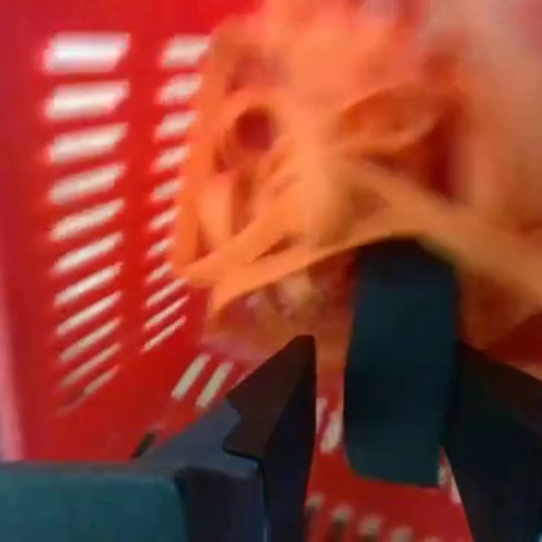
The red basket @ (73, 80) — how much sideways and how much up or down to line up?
Adjust 4.8 cm left and 5.8 cm up.
